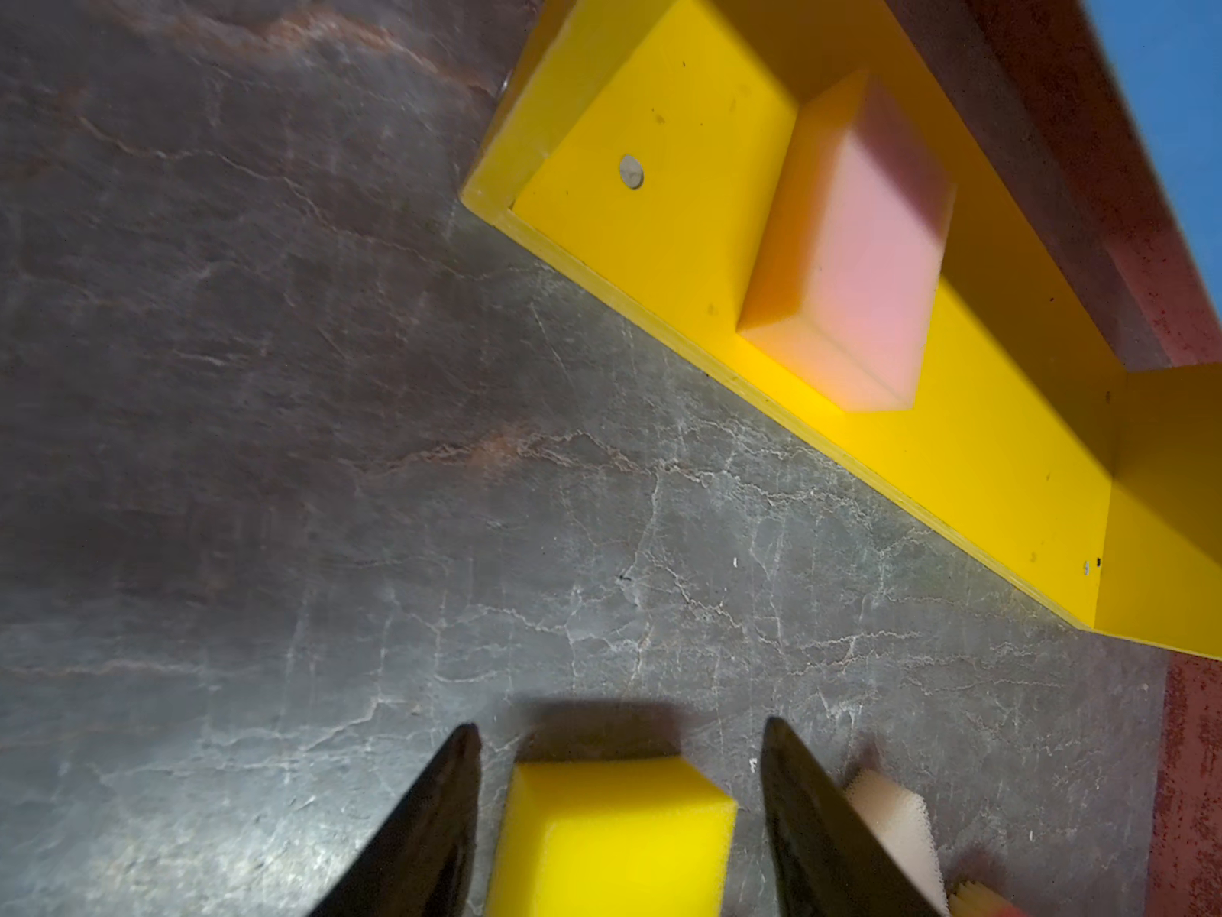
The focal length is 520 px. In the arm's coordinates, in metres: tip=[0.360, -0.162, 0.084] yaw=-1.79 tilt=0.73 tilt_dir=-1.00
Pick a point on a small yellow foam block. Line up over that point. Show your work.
Small yellow foam block: pixel (619, 832)
Where the gripper would land: (486, 641)
Offset right in the image ≈ 0.029 m
Offset up in the image ≈ -0.047 m
Image right, in the arm's axes = (cos(yaw), sin(yaw)) = (cos(-1.79), sin(-1.79)) = (-0.217, -0.976)
Image up, in the arm's axes = (-sin(yaw), cos(yaw)) = (0.976, -0.217)
Move = offset right × image right + offset up × image up = 0.029 × (-0.217, -0.976) + (-0.047) × (0.976, -0.217) = (-0.052, -0.018) m
Goal = tip + move = (0.360, -0.162) + (-0.052, -0.018) = (0.308, -0.180) m
Distance to move = √((-0.052)² + (-0.018)²) = 0.055 m
Lined up before moving (within 0.02 m)? 0.055 ≥ 0.02, so no
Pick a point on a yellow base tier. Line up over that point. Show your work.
Yellow base tier: pixel (1046, 456)
Where the gripper would land: (486, 641)
Offset right in the image ≈ 0.370 m
Offset up in the image ≈ 0.056 m
Image right, in the arm's axes = (cos(yaw), sin(yaw)) = (cos(-1.79), sin(-1.79)) = (-0.217, -0.976)
Image up, in the arm's axes = (-sin(yaw), cos(yaw)) = (0.976, -0.217)
Move = offset right × image right + offset up × image up = 0.370 × (-0.217, -0.976) + 0.056 × (0.976, -0.217) = (-0.026, -0.373) m
Goal = tip + move = (0.360, -0.162) + (-0.026, -0.373) = (0.334, -0.535) m
Distance to move = √((-0.026)² + (-0.373)²) = 0.374 m
Lined up before moving (within 0.02 m)? 0.374 ≥ 0.02, so no
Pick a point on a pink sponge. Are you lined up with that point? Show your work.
Pink sponge: pixel (842, 288)
Where the gripper would land: (486, 641)
Offset right in the image ≈ 0.112 m
Offset up in the image ≈ 0.108 m
Image right, in the arm's axes = (cos(yaw), sin(yaw)) = (cos(-1.79), sin(-1.79)) = (-0.217, -0.976)
Image up, in the arm's axes = (-sin(yaw), cos(yaw)) = (0.976, -0.217)
Move = offset right × image right + offset up × image up = 0.112 × (-0.217, -0.976) + 0.108 × (0.976, -0.217) = (0.081, -0.133) m
Goal = tip + move = (0.360, -0.162) + (0.081, -0.133) = (0.441, -0.295) m
Distance to move = √(0.081² + (-0.133)²) = 0.156 m
Lined up (within 0.02 m)? 0.156 ≥ 0.02, so no
